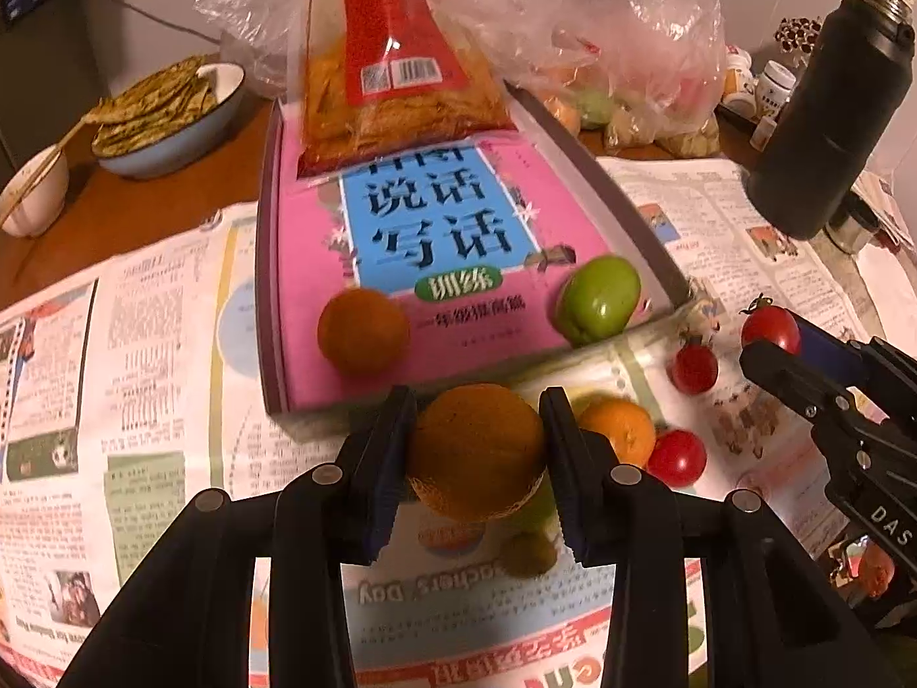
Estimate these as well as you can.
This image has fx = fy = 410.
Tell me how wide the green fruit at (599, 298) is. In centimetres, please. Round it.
around 5 centimetres
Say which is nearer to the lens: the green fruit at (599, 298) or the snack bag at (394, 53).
the green fruit
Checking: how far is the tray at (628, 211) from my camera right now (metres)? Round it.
around 0.25 metres
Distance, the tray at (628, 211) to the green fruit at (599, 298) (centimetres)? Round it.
around 9 centimetres
